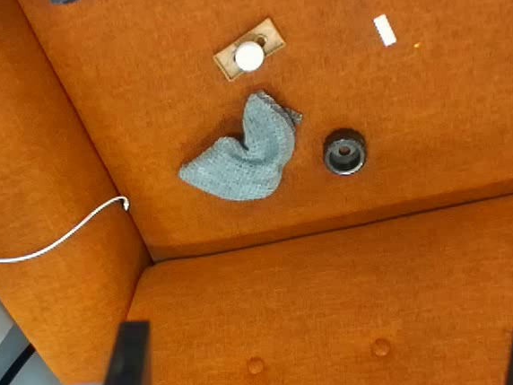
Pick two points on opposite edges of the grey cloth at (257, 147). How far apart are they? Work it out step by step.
Real size ≈ 16.6 cm
Edge pixels: (212, 194), (293, 111)
Apparent size = √((293 − 212)² + (194 − 111)²) = 116 px
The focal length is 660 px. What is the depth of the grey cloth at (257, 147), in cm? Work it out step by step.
Depth = focal length × real size / apparent size = 660 × 16.6 / 116 = 94.4 cm
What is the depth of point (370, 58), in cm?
87.8
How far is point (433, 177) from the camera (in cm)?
96.2
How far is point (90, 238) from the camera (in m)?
1.031
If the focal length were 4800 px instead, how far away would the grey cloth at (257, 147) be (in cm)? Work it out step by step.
Depth = focal length × real size / apparent size = 4800 × 16.6 / 116 = 686.9 cm
